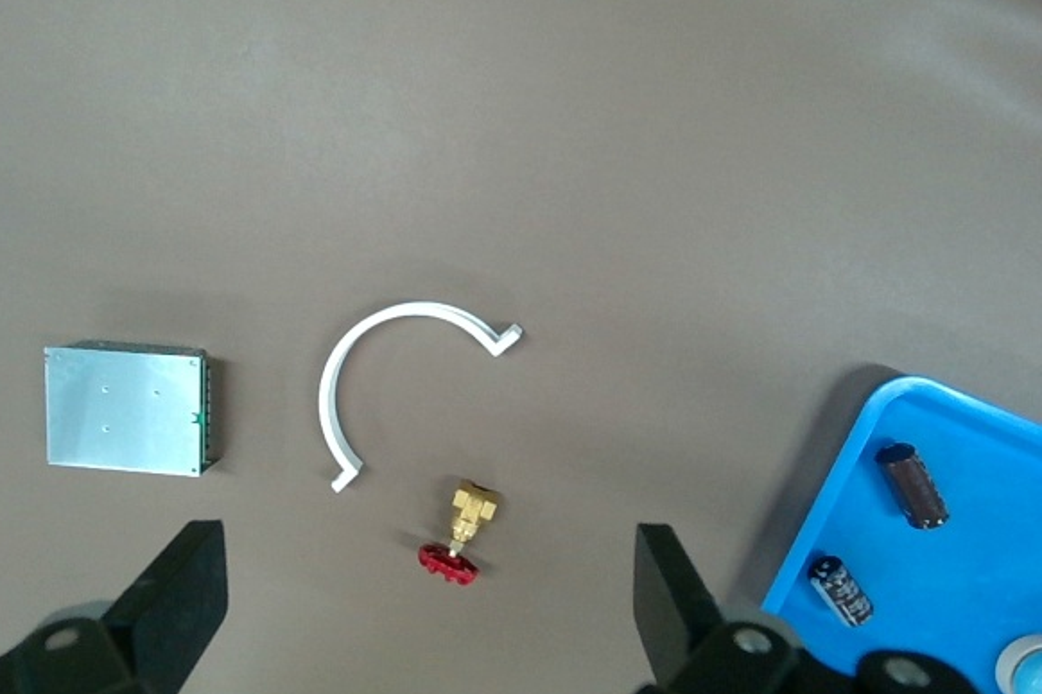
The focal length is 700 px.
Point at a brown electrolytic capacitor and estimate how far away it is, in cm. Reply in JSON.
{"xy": [920, 501], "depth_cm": 53.0}
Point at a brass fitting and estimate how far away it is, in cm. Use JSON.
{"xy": [474, 504], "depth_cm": 55.5}
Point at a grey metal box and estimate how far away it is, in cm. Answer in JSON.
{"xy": [128, 406], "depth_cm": 55.3}
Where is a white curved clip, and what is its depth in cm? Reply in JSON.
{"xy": [494, 343], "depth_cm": 54.4}
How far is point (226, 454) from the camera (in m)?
0.59
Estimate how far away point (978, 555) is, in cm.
55.7
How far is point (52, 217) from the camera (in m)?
0.58
